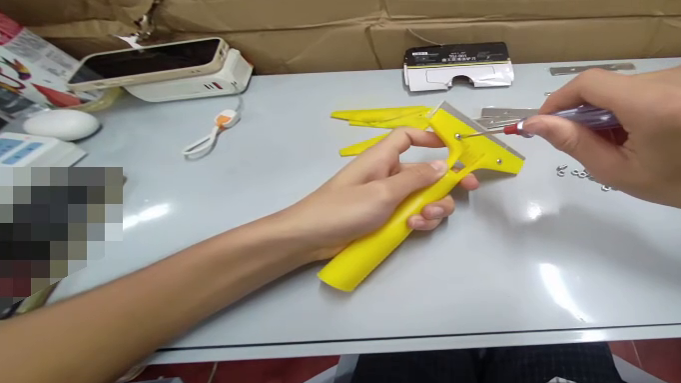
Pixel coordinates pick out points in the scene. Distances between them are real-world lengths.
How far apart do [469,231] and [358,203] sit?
0.313 feet

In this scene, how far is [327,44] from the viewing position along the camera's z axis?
409 millimetres

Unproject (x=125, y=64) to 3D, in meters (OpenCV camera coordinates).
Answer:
(-0.229, -0.198, 0.512)

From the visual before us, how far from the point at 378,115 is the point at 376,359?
44.2 cm

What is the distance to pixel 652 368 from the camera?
0.633m

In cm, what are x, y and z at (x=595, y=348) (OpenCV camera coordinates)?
(32.9, 29.0, 34.0)

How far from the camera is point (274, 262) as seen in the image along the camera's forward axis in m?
0.238

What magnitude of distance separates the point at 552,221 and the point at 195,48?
500mm

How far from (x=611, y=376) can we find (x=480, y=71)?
541mm

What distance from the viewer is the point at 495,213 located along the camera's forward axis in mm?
236

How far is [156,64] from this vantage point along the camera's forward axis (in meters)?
0.511

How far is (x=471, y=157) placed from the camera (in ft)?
0.772

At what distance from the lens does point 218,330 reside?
281 millimetres

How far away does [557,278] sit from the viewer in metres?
0.192

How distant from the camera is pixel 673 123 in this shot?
8.4 centimetres

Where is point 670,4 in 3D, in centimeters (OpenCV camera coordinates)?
(32.6, -26.7, 23.8)
